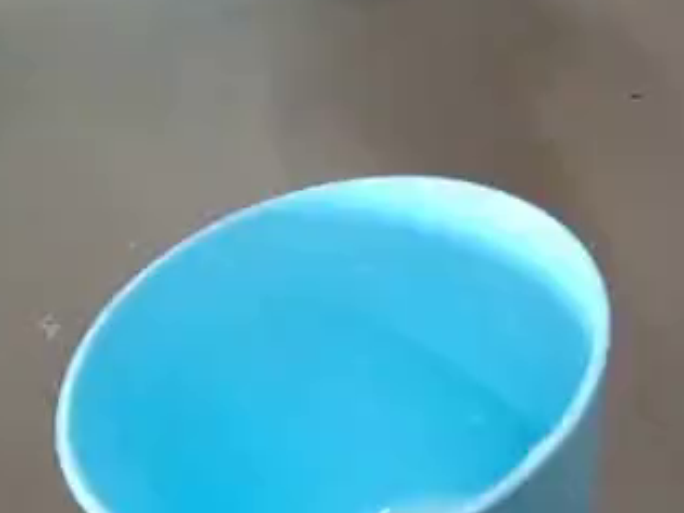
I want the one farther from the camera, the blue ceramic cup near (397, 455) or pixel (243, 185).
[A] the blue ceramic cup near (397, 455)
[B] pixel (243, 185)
B
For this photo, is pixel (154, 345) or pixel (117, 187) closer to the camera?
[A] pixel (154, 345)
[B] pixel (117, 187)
A
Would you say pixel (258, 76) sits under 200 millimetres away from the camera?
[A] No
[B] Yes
A
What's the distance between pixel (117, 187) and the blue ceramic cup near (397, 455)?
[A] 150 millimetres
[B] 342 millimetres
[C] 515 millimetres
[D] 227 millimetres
D
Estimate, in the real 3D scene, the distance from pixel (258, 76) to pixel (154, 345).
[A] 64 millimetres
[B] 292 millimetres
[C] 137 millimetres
B
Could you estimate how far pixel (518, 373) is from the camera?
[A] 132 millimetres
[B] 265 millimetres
A
